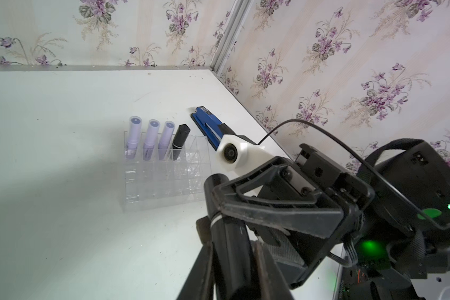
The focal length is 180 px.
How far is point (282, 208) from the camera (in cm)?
10.7
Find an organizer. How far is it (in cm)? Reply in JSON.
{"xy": [165, 182], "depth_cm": 34.5}
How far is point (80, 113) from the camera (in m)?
0.345
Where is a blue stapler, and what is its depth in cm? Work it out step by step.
Pixel: (213, 128)
Endpoints: (201, 132), (218, 119)
Size in pixels = sqrt((218 - 201)^2 + (132 - 119)^2) = 21 px
True size: about 5.7 cm
Distance from the camera = focal length * true size / size in pixels = 180 * 5.7 / 21 = 48.9 cm
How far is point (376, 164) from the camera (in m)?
0.184
